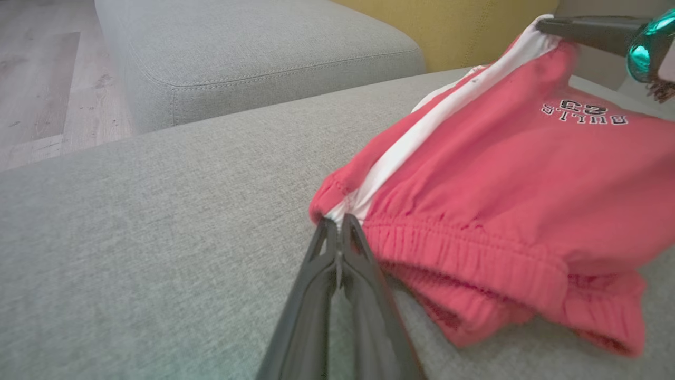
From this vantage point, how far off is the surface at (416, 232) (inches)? It's roughly 3.8 inches from the lens.
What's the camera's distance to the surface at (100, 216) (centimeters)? I'd estimate 12.0 centimeters.
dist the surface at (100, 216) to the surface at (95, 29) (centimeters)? They're about 211.2 centimeters apart.
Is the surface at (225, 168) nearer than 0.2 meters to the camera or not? yes
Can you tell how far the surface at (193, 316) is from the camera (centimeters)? It's 9.0 centimeters away.
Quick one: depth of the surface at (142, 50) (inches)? It's 14.9 inches away.
